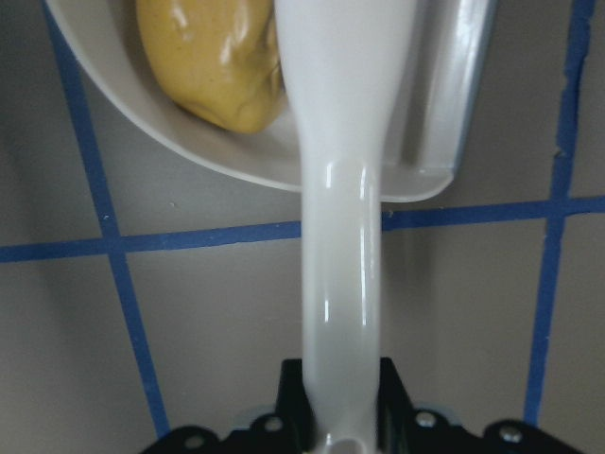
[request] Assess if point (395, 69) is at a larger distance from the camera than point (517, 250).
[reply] no
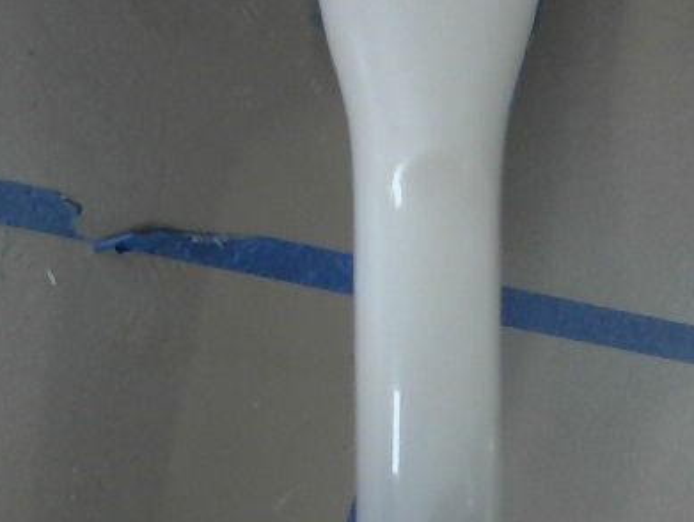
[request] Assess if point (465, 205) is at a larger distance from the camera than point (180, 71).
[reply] no
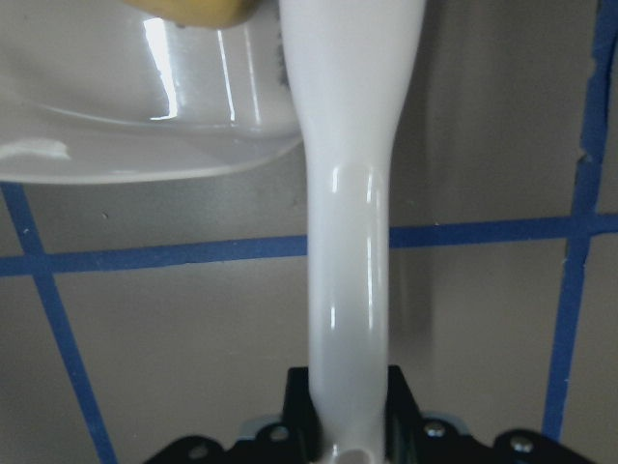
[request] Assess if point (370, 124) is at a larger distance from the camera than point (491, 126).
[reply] no
